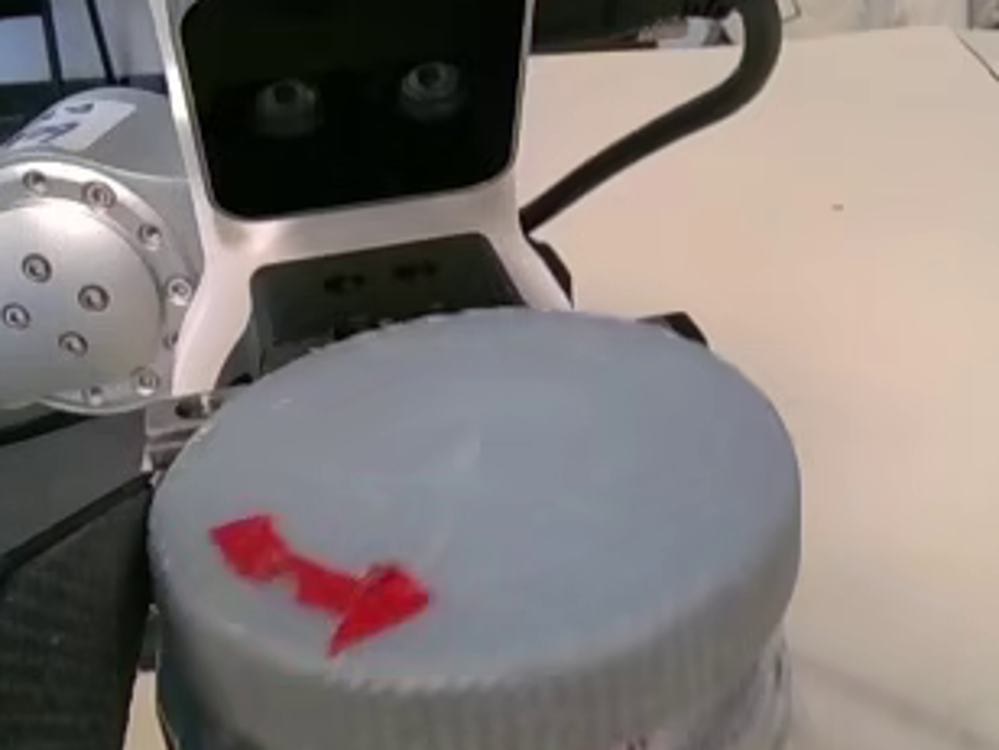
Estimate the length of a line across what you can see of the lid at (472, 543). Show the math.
Real span ≈ 4.6 cm
Endpoints: (154, 543), (796, 543)
Span in the image = 796 - 154 = 642 px
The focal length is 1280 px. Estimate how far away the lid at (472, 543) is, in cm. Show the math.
Distance from the camera = focal length · real span / span in the image = 1280 · 4.6 / 642 = 9.2 cm
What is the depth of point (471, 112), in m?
0.165
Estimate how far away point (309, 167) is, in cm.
16.7
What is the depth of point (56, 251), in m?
0.248
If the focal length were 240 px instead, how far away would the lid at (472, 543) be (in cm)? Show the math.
Distance from the camera = focal length · real span / span in the image = 240 · 4.6 / 642 = 1.7 cm
